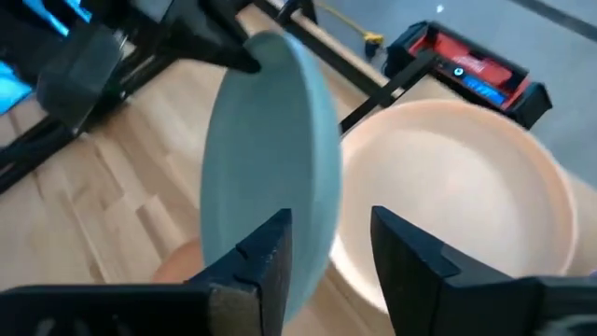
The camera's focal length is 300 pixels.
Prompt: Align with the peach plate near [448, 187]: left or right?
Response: Right.

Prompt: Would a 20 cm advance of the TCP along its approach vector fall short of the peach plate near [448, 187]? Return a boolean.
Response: False

